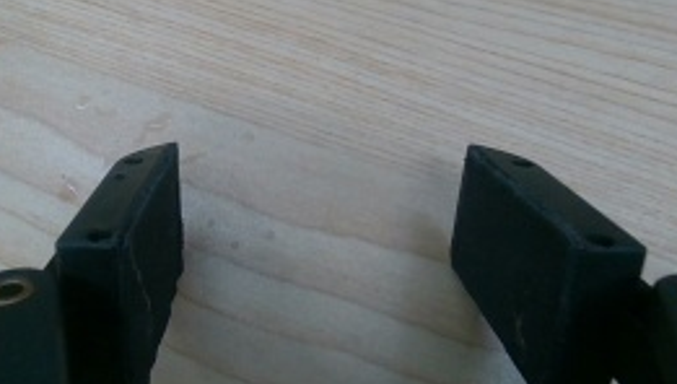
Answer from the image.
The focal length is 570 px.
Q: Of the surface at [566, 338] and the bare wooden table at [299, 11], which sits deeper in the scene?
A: the bare wooden table at [299, 11]
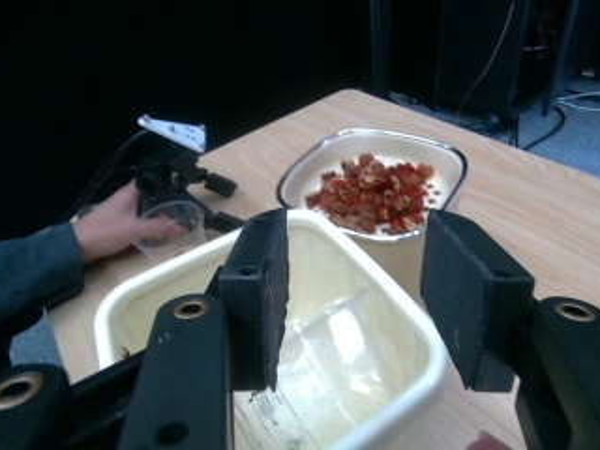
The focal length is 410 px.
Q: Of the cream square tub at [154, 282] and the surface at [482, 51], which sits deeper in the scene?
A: the surface at [482, 51]
